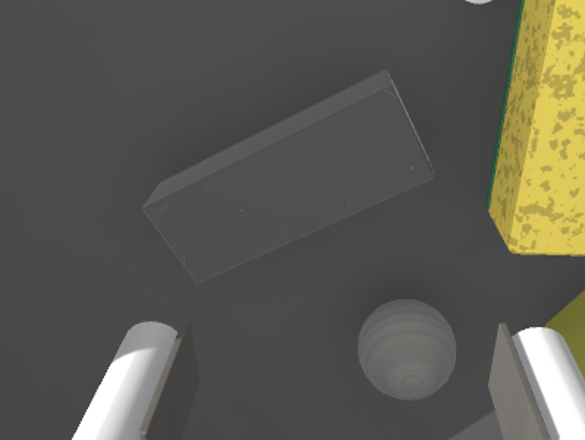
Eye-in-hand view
Operator: Judge whether the ball at pixel (406,349) lies more than 14 cm away from the camera. (Y/N)
Robot: Y
Operator: between pixel (414,232) and the block at pixel (291,179) which is further from camera
Robot: pixel (414,232)
Operator: What's the distance from my viewpoint to pixel (365,162)? Report lengths in centimetres.
Robot: 19.9 cm
Operator: What is the distance between pixel (414,232) and the ball at pixel (406,349), measured point to point? Report lengths in centimetres.
Robot: 5.1 cm
